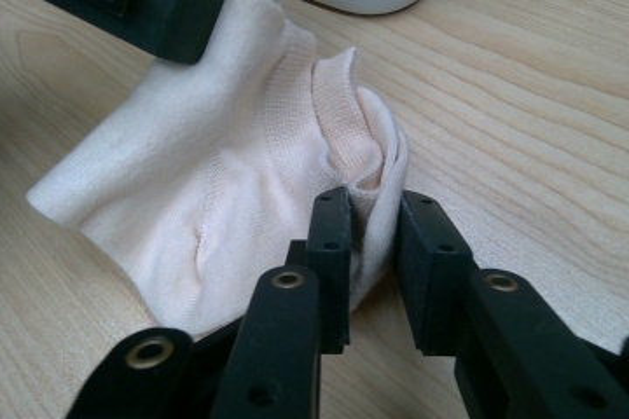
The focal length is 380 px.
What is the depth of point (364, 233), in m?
0.10
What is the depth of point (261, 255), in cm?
9.9
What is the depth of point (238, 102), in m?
0.10
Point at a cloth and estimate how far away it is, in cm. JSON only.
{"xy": [248, 130], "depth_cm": 10.5}
